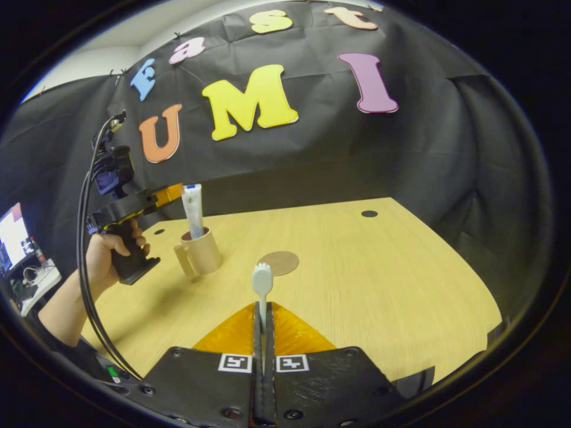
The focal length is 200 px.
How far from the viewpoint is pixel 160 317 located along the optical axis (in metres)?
0.259

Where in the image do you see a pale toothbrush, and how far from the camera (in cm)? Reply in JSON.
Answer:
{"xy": [262, 284], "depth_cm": 12.5}

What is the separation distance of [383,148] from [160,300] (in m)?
0.825

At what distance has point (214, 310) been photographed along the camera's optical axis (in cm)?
28.5

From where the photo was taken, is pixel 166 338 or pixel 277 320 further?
pixel 166 338

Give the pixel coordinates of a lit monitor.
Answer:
[11,235]

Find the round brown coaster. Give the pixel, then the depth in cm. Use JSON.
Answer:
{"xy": [278, 262], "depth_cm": 42.1}

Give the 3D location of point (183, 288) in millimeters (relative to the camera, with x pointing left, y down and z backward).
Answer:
(225, 189, -352)

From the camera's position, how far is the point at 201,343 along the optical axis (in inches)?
2.91

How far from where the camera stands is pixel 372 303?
0.254 metres

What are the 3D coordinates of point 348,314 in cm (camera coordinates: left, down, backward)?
(-10.2, 17.3, -24.5)

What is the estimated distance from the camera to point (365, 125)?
0.549 meters

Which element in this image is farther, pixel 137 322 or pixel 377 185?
pixel 377 185

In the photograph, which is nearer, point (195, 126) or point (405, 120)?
point (405, 120)

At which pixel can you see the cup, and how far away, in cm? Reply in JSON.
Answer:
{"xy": [203, 252], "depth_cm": 38.4}

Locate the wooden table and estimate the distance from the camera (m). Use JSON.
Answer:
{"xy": [360, 285], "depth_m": 0.301}

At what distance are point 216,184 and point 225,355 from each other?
0.771 meters

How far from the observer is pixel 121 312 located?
0.818 ft

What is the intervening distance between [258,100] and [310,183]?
0.419m

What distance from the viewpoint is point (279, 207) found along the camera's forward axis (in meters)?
0.762

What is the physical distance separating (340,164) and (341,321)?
566mm

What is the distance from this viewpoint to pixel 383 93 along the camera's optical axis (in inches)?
18.31
